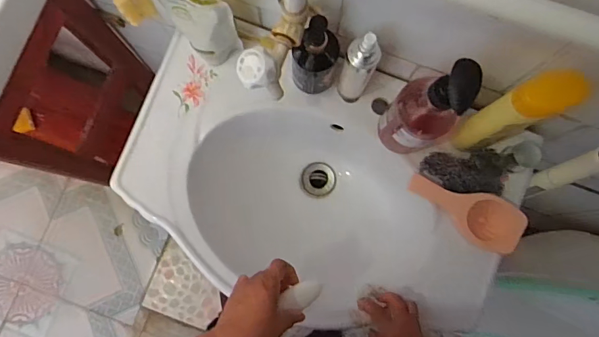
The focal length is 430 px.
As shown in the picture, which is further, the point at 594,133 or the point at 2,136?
the point at 2,136

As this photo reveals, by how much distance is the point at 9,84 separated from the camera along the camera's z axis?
2.293 ft

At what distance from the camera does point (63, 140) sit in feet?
3.702

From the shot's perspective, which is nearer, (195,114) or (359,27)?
(359,27)

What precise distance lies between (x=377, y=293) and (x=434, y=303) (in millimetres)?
99

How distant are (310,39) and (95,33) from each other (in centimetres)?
61.2

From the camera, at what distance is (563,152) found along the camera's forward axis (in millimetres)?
668

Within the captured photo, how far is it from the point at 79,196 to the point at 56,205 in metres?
0.074

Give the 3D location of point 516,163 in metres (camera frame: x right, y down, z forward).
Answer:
(0.313, -0.007, 0.622)

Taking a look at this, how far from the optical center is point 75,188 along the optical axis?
4.421 feet

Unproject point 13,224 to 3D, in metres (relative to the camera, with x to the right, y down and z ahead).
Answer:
(-0.877, 0.174, 1.319)

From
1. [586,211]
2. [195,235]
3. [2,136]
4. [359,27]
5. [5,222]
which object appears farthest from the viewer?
[5,222]

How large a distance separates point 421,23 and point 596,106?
342 millimetres

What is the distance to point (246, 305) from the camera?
1.548ft

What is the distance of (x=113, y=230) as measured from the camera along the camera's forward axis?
52.27 inches

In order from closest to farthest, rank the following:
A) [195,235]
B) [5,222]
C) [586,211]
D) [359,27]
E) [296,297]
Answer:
[296,297] → [359,27] → [195,235] → [586,211] → [5,222]

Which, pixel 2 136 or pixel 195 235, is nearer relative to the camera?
pixel 195 235

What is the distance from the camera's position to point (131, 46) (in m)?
0.949

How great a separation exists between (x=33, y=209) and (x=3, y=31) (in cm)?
84.8

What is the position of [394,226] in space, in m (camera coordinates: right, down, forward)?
(0.152, 0.092, 0.686)

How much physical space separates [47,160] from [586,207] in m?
1.131

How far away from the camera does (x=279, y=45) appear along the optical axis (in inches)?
21.08

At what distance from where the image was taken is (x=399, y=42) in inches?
22.56
